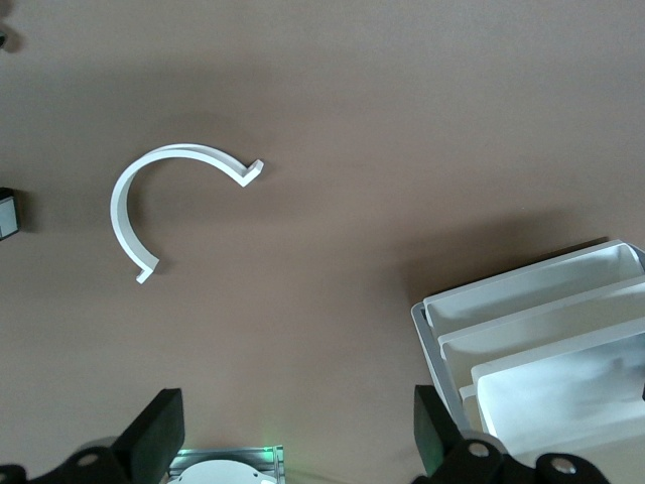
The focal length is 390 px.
<question>I'd like to know the distance between the spot at (54, 432) and the white curved strip at (121, 207). Report lengths in millimeters. No need to be exact. Say it as you would aloud.</question>
<answer>Four hundred sixteen millimetres</answer>
<question>I'd like to know the distance between the spot at (227, 437) and the spot at (348, 127). Report lengths in millimeters. No need to be exact. Say it as you would aloud.</question>
<answer>Five hundred eight millimetres</answer>
<question>I'd like to know the distance between the spot at (490, 42) and the spot at (233, 404). Report lengths in millimeters. No need to be exact. Say it as you would aloud.</question>
<answer>Five hundred sixty-one millimetres</answer>
<question>I'd like to know the distance between the spot at (123, 217) and the spot at (224, 285). Report lengths in millimeters. No need to be exact. Say it as you would aloud.</question>
<answer>One hundred thirty-seven millimetres</answer>
